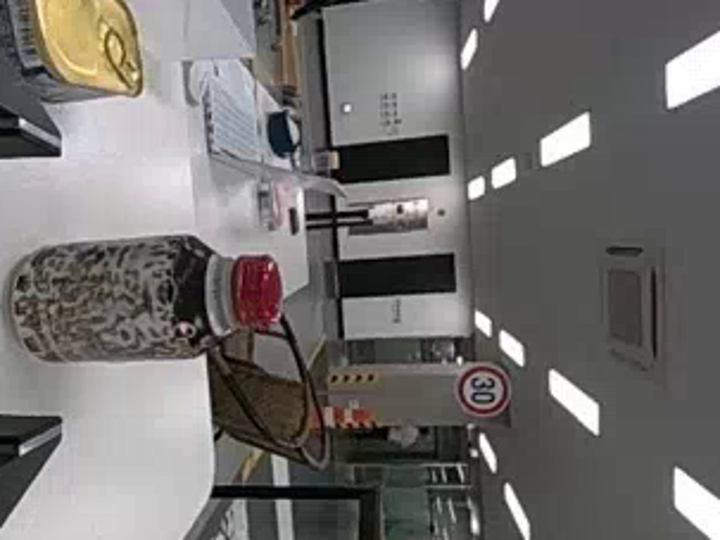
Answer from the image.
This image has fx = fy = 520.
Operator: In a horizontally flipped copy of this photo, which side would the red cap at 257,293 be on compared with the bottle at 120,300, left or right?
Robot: left
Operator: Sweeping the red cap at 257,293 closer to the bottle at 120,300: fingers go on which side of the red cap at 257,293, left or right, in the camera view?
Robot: right
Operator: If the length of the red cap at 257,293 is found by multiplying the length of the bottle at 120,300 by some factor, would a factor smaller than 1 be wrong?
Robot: no
